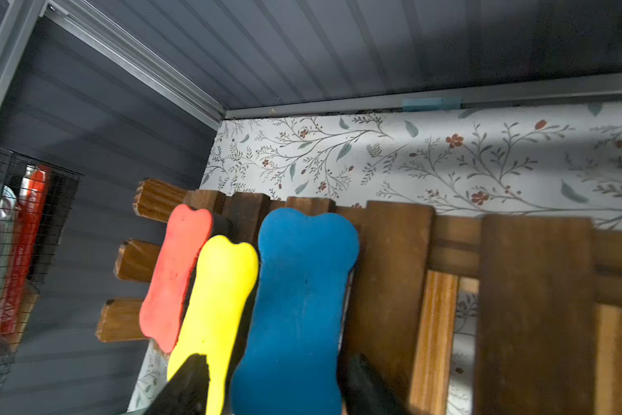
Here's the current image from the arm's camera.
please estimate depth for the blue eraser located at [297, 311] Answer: 0.098 meters
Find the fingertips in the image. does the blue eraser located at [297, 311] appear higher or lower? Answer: Higher
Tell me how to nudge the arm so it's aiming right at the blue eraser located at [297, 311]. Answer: Right 0.006 meters, up 0.015 meters
